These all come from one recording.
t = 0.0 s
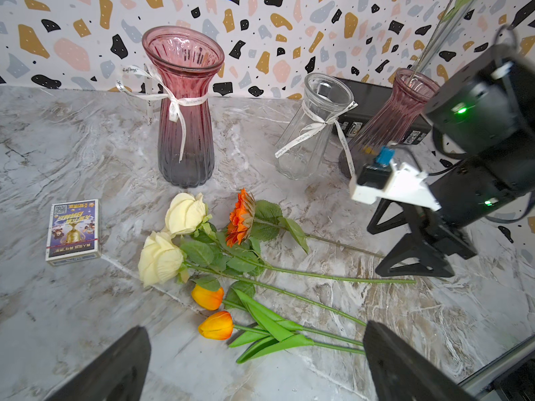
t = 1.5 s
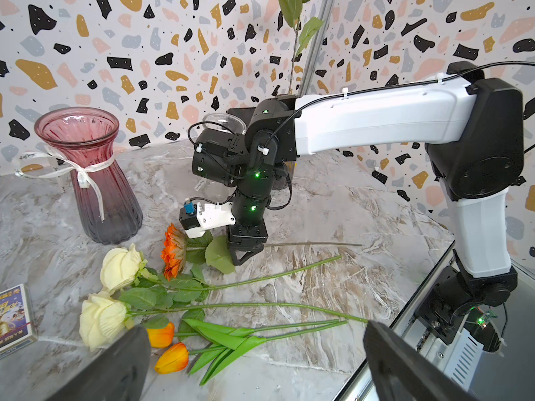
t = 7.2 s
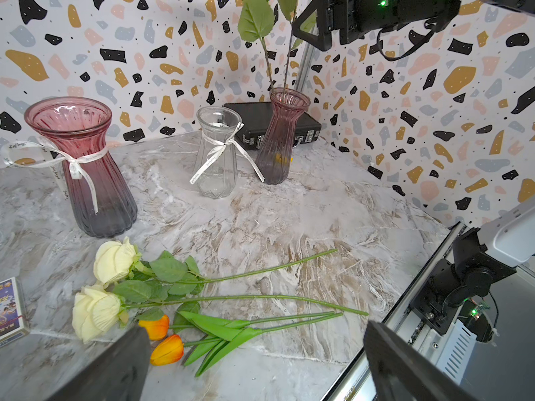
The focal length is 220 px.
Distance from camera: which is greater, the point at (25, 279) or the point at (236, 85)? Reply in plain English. That's the point at (236, 85).
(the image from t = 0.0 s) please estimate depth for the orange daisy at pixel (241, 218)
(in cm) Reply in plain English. About 34.1 centimetres from the camera.
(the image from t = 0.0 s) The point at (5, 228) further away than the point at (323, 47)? no
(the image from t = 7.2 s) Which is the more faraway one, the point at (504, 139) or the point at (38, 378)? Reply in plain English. The point at (504, 139), by depth.
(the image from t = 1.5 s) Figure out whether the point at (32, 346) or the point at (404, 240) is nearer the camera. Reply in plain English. Closer: the point at (32, 346)
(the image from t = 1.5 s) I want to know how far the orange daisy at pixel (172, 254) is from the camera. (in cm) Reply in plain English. About 34.8 centimetres.
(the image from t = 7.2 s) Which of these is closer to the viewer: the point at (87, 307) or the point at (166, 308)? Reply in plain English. It looks like the point at (87, 307) is nearer.
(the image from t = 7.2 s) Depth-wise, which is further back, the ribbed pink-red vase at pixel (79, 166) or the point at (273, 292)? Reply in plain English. The point at (273, 292) sits farther back.
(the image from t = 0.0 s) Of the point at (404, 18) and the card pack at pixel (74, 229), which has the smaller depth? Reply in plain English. Closer: the card pack at pixel (74, 229)
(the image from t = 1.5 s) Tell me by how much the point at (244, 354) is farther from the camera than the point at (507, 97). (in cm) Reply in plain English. My estimate is 12.1 centimetres.
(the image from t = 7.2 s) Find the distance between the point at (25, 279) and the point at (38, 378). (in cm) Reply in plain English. About 15.2 centimetres, straight-line.
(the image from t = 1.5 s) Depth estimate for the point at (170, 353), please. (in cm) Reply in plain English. Depth: 30.1 centimetres.
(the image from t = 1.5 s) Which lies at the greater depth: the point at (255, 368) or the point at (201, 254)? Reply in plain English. The point at (201, 254) sits farther back.
